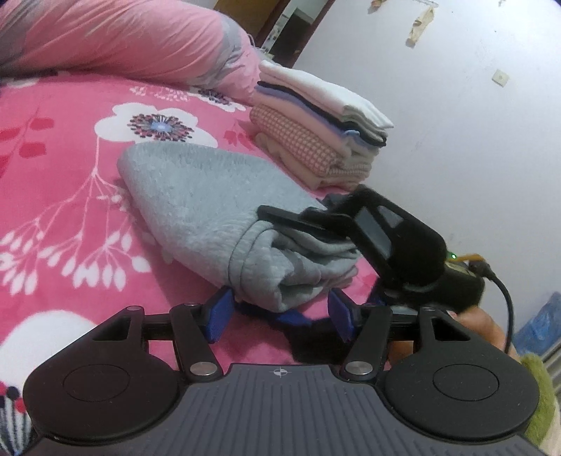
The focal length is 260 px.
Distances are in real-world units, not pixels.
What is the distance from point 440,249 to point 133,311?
186 millimetres

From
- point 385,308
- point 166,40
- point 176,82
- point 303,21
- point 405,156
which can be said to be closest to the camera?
point 385,308

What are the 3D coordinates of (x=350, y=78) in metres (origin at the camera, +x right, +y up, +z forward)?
(0.468, 1.045, 1.541)

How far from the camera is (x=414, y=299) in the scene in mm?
168

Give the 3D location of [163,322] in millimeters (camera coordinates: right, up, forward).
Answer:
(-44, -34, 87)

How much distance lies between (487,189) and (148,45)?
4.898 ft

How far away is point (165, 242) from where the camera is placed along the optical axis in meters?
0.192

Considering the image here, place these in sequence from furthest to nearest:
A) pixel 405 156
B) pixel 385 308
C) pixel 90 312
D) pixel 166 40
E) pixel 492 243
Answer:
pixel 405 156, pixel 492 243, pixel 166 40, pixel 90 312, pixel 385 308

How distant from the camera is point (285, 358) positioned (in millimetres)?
199

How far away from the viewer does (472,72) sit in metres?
0.974

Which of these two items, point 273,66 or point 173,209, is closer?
point 173,209

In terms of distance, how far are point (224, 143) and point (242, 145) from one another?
0.180ft

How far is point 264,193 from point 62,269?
229 millimetres

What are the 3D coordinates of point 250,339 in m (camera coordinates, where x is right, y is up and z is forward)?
(-0.026, -0.086, 0.199)

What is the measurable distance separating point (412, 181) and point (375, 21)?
48.22 inches

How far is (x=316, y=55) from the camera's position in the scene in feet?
5.675

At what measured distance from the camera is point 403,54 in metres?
1.259

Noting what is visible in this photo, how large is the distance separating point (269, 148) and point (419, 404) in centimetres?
60.9

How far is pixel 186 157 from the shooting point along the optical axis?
0.278 m

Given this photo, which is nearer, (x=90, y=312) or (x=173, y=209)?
(x=90, y=312)

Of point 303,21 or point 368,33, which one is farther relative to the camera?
point 303,21

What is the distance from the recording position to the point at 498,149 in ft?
3.125

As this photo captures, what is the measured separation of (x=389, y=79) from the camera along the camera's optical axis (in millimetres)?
1353
